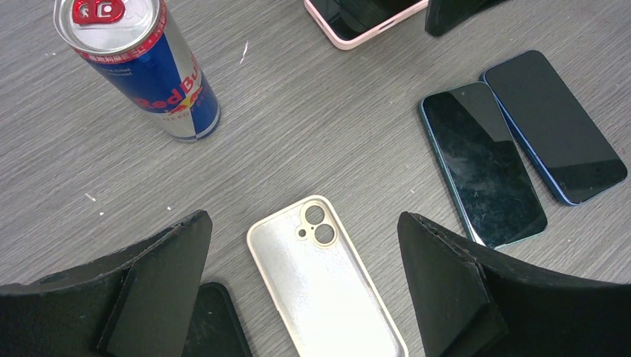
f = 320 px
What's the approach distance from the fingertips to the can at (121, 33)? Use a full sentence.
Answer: The gripper's remaining advance to be level with the can is 7.8cm.
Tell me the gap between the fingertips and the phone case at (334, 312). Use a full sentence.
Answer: From the fingertips, the distance to the phone case at (334, 312) comes to 14.0cm.
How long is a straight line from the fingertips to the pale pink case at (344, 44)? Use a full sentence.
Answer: The pale pink case at (344, 44) is located 21.4cm from the end effector's fingertips.
